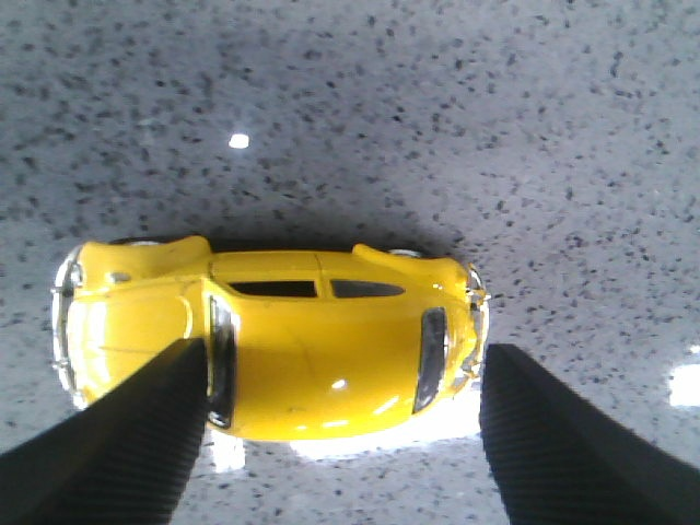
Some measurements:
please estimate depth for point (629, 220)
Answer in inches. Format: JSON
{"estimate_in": 6.5}
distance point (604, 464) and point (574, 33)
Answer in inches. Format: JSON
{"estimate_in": 4.8}
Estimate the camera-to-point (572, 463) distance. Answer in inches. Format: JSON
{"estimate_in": 3.0}
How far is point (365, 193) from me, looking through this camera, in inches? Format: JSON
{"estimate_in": 5.8}
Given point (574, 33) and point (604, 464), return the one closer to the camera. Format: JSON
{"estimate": "point (604, 464)"}
